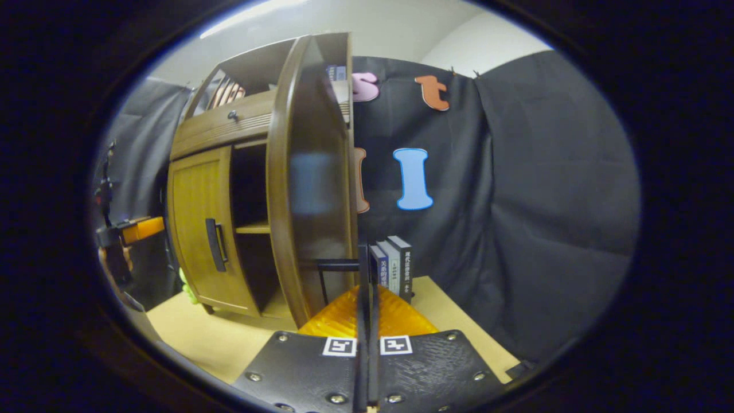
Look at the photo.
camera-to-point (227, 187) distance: 33.5 centimeters
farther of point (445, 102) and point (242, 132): point (445, 102)
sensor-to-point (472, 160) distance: 77.1 centimeters
